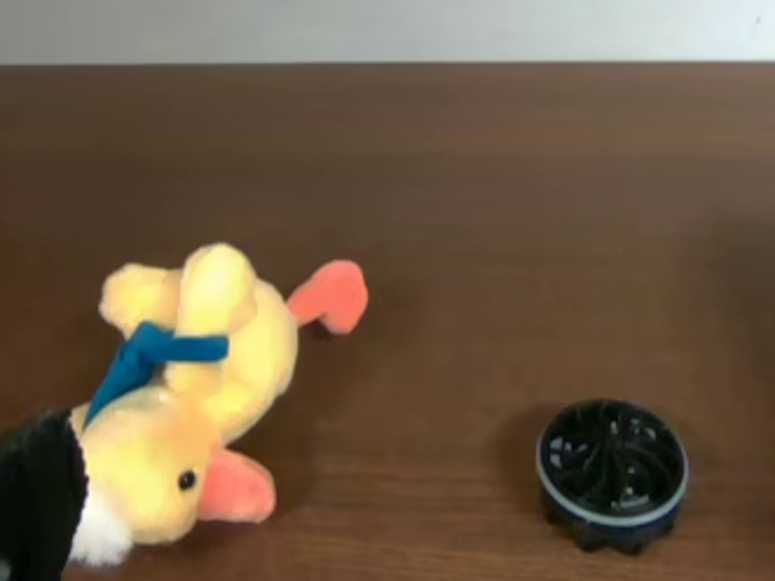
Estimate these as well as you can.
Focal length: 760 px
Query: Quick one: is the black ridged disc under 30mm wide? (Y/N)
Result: N
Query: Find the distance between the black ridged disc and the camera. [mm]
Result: Close to 262mm.
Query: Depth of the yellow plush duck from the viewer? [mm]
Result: Roughly 268mm from the viewpoint.
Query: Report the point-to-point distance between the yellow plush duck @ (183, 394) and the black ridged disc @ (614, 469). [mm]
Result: 153mm
